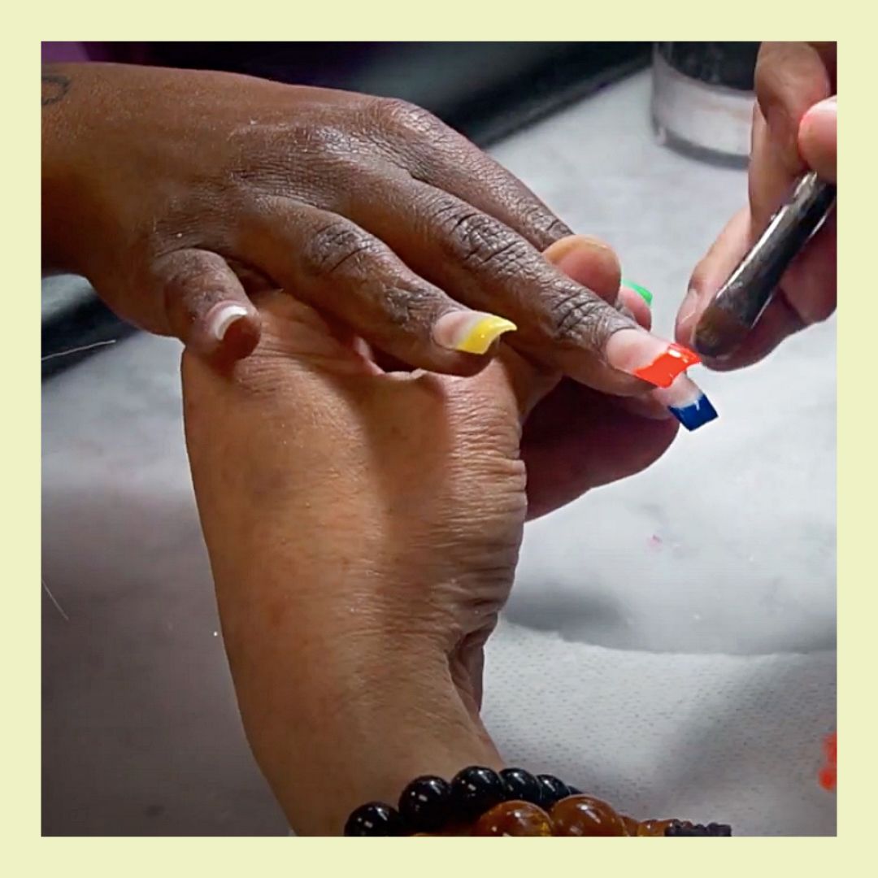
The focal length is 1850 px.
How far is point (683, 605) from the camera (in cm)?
46.0
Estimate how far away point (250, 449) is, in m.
0.383
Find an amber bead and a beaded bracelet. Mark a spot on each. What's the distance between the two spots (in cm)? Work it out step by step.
Amber bead: pixel (514, 820), depth ≈ 33.7 cm
Beaded bracelet: pixel (507, 810), depth ≈ 33.8 cm
Gap in the image plane ≈ 0.2 cm
Depth gap = 33.8 - 33.7 = 0.1 cm
Total distance = √(gap in the image plane² + depth gap²) = √(0.2² + 0.1²) = 0.2 cm
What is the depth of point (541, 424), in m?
0.463
